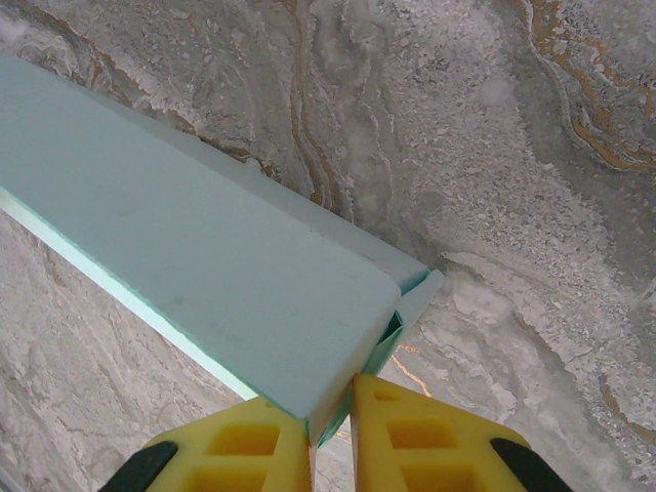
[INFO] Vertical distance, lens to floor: 0.190 m.
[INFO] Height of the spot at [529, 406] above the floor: 0.000 m.
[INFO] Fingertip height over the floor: 0.104 m.
